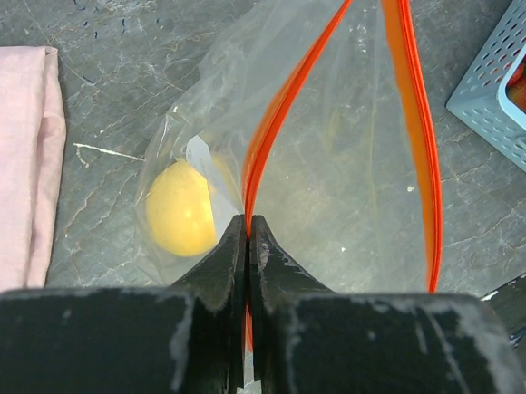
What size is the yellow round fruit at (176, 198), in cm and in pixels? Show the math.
Real span ≈ 7.8 cm
Edges: (171, 165), (186, 255)
Apparent span = √((186 - 171)² + (255 - 165)²) = 91 px
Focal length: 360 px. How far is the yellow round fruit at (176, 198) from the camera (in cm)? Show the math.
Depth = focal length · real span / apparent span = 360 · 7.8 / 91 = 30.9 cm
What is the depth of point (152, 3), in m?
0.334
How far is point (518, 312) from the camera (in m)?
0.400
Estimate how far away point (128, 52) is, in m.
0.332
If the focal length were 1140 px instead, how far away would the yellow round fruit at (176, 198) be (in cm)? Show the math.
Depth = focal length · real span / apparent span = 1140 · 7.8 / 91 = 97.7 cm
